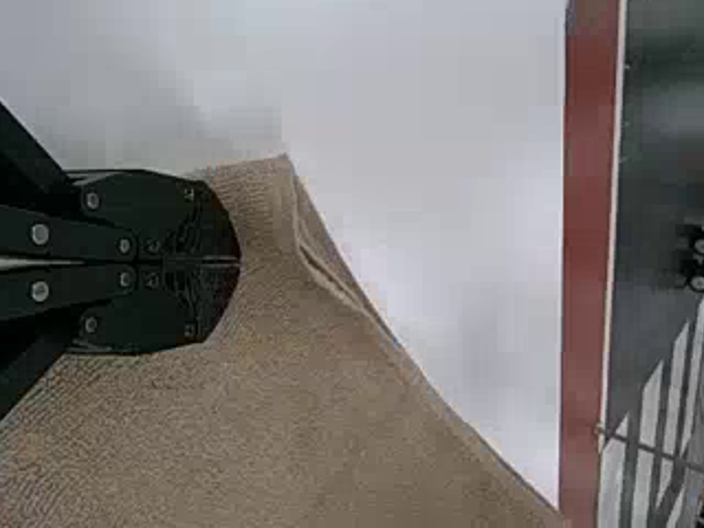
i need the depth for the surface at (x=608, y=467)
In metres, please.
3.56 metres.
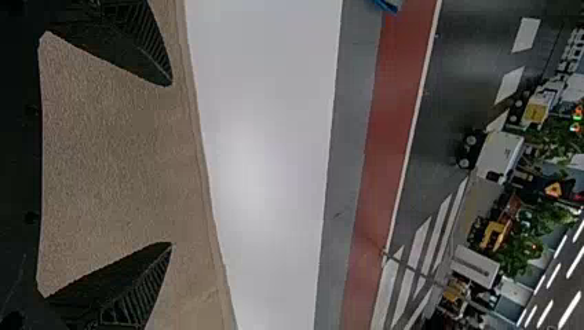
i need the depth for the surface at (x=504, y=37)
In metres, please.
4.54 metres.
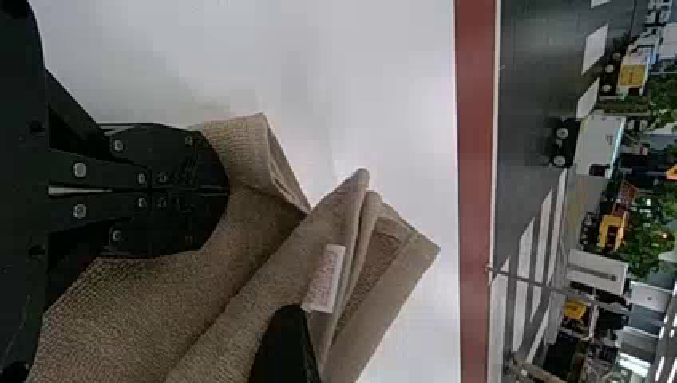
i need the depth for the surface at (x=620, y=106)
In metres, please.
6.84 metres.
